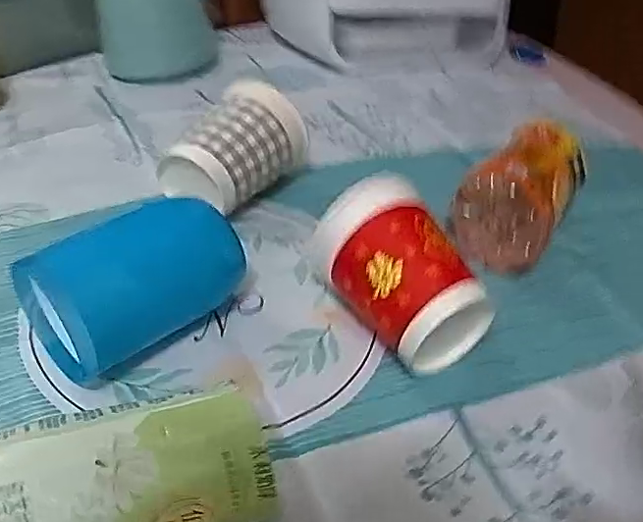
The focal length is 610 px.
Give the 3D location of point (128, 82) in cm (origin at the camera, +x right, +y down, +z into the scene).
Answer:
(-18.3, -19.0, 58.4)

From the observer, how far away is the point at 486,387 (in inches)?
11.61

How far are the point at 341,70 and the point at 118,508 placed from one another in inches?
21.31

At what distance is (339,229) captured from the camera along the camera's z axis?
11.60 inches

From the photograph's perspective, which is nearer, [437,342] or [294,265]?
[437,342]

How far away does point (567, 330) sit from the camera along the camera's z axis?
1.106 ft

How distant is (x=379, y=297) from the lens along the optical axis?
0.925ft

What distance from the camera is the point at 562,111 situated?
614mm

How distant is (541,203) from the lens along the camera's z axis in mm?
339

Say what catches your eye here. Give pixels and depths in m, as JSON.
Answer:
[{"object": "pale green can", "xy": [119, 497], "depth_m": 0.168}, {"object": "orange drink bottle", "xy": [521, 206], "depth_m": 0.338}, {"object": "blue cup", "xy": [129, 289], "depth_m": 0.257}, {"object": "grey checked paper cup", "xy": [234, 149], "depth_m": 0.361}, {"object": "red paper cup", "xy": [405, 282], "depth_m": 0.274}]

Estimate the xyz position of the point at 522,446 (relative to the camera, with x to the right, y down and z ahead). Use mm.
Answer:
(99, 80, 268)

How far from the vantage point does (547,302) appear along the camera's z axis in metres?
0.354

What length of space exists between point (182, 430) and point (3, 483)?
0.061 meters

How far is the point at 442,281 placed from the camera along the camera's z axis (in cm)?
27.1

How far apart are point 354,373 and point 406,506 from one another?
0.246ft

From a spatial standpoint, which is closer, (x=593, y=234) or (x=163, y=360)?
(x=163, y=360)

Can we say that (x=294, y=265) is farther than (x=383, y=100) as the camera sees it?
No

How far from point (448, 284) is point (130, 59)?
1.416ft
